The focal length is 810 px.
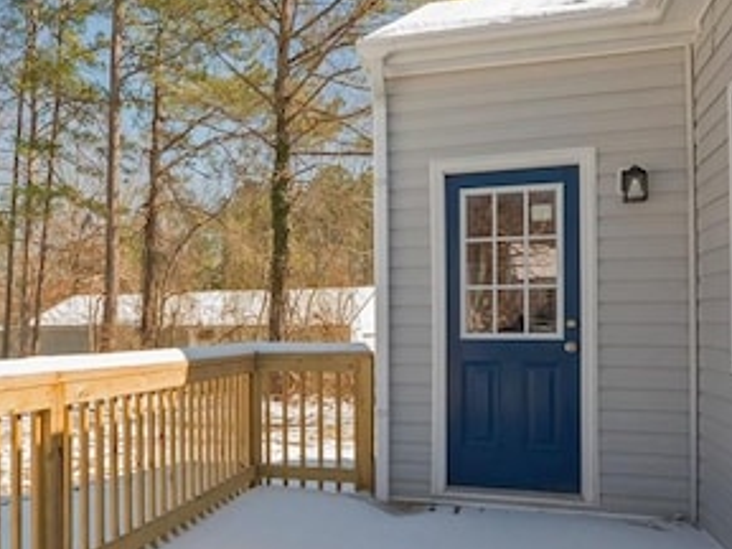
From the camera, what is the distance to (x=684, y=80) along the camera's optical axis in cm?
464

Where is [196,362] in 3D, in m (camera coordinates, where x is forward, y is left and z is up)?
(4.03, 0.87, -0.45)

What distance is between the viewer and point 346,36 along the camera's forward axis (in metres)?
10.2

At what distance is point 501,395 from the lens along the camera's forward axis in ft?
15.5

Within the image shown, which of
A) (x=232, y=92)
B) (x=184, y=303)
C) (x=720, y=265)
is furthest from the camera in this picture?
(x=184, y=303)

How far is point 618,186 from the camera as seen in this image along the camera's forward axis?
4651 mm

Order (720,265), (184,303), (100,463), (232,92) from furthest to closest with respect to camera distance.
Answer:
1. (184,303)
2. (232,92)
3. (720,265)
4. (100,463)

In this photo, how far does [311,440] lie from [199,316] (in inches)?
411

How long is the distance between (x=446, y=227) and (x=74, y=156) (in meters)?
9.28

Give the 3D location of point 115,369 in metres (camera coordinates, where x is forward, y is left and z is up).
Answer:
(3.19, 1.04, -0.39)

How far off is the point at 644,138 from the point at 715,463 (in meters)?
1.71

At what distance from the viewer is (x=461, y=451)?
15.6 feet

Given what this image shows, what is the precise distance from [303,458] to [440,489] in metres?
0.85

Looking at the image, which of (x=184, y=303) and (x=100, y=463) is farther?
(x=184, y=303)

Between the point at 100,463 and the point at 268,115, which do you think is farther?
the point at 268,115

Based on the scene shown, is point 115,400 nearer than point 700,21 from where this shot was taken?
Yes

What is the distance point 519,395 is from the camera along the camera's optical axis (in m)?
4.72

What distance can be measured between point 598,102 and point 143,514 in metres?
3.22

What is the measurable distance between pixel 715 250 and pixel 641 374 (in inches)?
31.2

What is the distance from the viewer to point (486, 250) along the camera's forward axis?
15.7 ft

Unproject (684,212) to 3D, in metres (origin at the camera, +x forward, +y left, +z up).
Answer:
(4.59, -1.61, 0.31)

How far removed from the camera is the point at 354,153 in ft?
35.5

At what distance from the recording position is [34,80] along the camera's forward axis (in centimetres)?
1124
